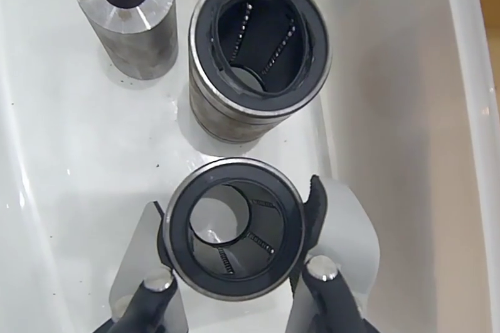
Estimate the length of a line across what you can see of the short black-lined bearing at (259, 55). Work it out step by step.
True span ~ 5.0 cm
Edges: (189, 57), (330, 55)
Span in the image = sqrt((330 - 189)**2 + (57 - 55)**2) = 141 px
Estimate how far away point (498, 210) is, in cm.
9.2
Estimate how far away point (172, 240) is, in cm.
10.3
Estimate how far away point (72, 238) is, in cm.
16.4
